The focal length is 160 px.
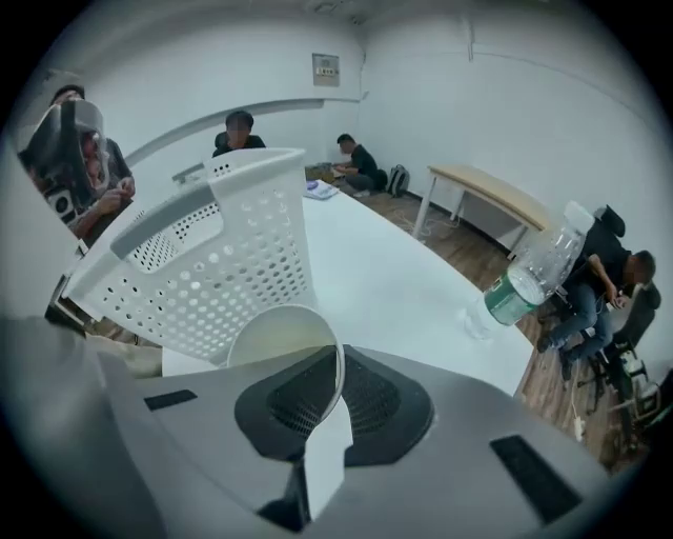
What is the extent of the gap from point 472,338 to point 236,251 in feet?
1.15

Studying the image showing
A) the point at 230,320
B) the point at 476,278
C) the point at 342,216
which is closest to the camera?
the point at 230,320

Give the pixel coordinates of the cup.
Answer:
[279, 338]

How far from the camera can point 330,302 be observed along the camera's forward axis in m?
0.27

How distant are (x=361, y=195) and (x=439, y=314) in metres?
2.40

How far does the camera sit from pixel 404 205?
2111mm

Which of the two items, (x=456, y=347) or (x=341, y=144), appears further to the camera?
(x=341, y=144)

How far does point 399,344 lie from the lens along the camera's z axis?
0.21 meters

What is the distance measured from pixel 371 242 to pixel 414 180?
2447mm

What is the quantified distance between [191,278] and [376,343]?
0.776ft

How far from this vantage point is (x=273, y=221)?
0.14 meters

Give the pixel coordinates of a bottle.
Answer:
(530, 275)

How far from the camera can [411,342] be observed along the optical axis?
0.21m

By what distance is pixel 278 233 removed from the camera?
15.8 cm

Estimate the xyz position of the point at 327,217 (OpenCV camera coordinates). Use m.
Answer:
(-0.027, -0.150, 0.451)

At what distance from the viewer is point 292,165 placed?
0.12m

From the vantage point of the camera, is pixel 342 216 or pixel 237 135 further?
pixel 237 135

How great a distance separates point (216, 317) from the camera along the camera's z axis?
15.7 cm

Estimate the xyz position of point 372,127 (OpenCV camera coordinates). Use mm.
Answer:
(604, -2374, 2145)
